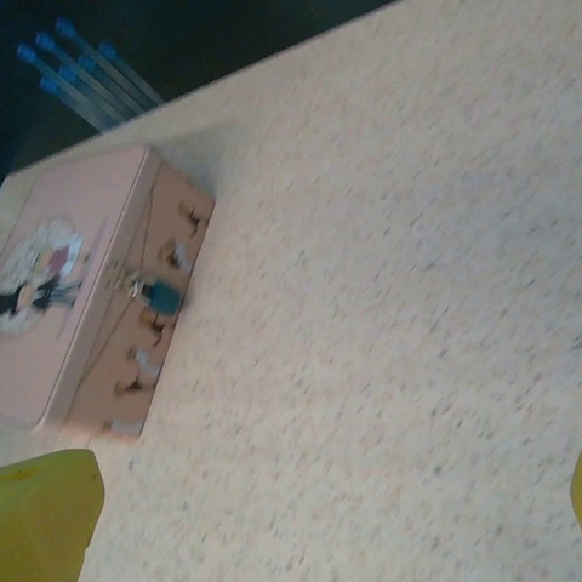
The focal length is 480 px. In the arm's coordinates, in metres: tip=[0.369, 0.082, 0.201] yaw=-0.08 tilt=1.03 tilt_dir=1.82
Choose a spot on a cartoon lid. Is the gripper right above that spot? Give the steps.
Cartoon lid: at (12, 357)
Going straight down, the gripper lands at: (510, 515)
Offset right in the picture ≈ -0.344 m
Offset up in the picture ≈ 0.119 m
Picture right, in the arm's axes = (cos(yaw), sin(yaw)) = (cos(-0.08), sin(-0.08)) = (0.997, -0.080)
Picture up, in the arm's axes = (-sin(yaw), cos(yaw)) = (0.080, 0.997)
Move = offset right × picture right + offset up × picture up = -0.344 × (0.997, -0.080) + 0.119 × (0.080, 0.997) = (-0.333, 0.146) m
Goal = tip + move = (0.369, 0.082) + (-0.333, 0.146) = (0.036, 0.228) m
Length of the move = √((-0.333)² + 0.146²) = 0.364 m
Lined up (within 0.02 m)? 0.364 ≥ 0.02, so no
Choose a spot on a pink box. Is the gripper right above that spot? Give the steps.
Pink box: at (61, 351)
Going straight down, the gripper lands at: (510, 515)
Offset right in the picture ≈ -0.279 m
Offset up in the picture ≈ 0.112 m
Picture right, in the arm's axes = (cos(yaw), sin(yaw)) = (cos(-0.08), sin(-0.08)) = (0.997, -0.080)
Picture up, in the arm's axes = (-sin(yaw), cos(yaw)) = (0.080, 0.997)
Move = offset right × picture right + offset up × picture up = -0.279 × (0.997, -0.080) + 0.112 × (0.080, 0.997) = (-0.269, 0.134) m
Goal = tip + move = (0.369, 0.082) + (-0.269, 0.134) = (0.100, 0.216) m
Length of the move = √((-0.269)² + 0.134²) = 0.301 m
Lined up (within 0.02 m)? 0.301 ≥ 0.02, so no
